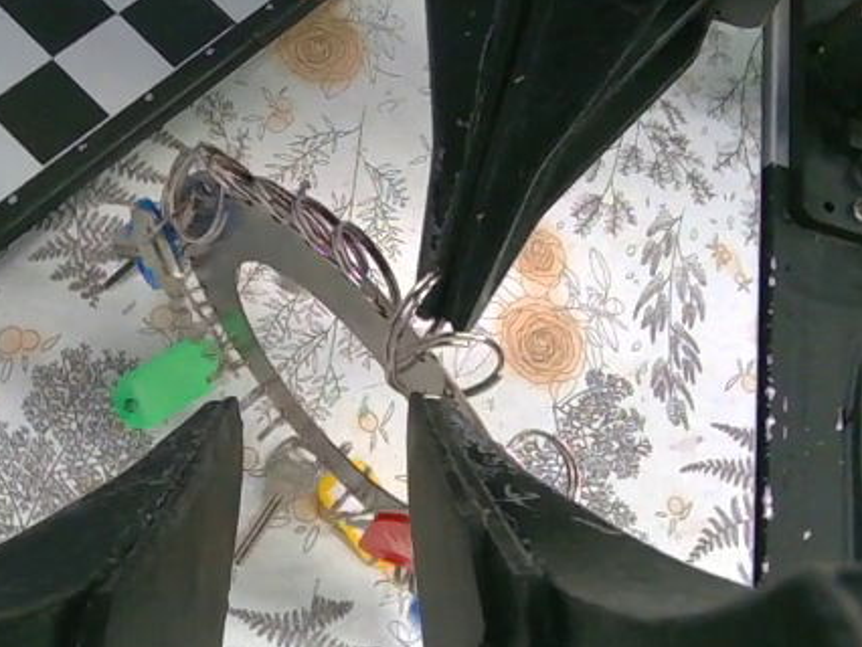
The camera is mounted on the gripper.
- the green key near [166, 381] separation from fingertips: 19.0 centimeters
